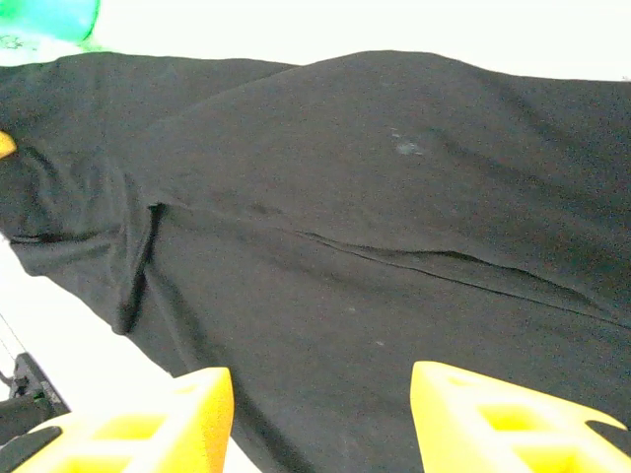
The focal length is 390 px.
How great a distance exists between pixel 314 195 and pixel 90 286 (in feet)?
0.935

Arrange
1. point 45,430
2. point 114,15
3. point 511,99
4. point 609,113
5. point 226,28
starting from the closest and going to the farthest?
point 45,430, point 609,113, point 511,99, point 226,28, point 114,15

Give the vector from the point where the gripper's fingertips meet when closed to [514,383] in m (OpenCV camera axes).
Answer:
(0.084, 0.028, 0.072)

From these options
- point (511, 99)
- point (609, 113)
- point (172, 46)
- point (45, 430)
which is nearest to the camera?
point (45, 430)

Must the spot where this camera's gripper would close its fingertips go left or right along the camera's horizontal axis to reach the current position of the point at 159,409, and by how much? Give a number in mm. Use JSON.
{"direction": "left", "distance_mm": 30}

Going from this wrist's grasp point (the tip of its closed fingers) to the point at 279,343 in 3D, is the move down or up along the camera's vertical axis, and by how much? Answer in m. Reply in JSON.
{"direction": "down", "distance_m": 0.031}

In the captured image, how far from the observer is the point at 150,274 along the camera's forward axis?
1.076 feet

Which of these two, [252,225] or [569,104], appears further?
[252,225]

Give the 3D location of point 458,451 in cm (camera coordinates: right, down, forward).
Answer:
(2.4, 3.7, 6.5)

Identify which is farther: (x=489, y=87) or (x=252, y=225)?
(x=252, y=225)

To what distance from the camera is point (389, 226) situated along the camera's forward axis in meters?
0.204

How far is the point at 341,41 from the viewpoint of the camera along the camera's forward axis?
0.755ft

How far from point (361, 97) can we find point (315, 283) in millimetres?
111

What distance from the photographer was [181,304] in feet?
0.985

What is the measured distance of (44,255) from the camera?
1.347ft

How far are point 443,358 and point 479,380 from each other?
0.113 meters

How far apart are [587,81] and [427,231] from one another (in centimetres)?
9.0

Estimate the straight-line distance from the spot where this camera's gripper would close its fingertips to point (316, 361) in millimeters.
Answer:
137

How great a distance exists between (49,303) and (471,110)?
495 mm

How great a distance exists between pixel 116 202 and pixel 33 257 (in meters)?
0.151

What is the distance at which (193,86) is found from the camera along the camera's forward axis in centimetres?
31.1

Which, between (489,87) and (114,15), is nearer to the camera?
(489,87)

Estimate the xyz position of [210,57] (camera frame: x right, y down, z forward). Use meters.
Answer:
(-0.084, -0.142, 0.303)

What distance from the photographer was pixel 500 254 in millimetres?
171

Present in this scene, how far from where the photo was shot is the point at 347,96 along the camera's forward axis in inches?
8.85

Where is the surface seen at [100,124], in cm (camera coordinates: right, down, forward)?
(-21.4, -11.1, 37.7)

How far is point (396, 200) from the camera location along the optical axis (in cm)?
20.3
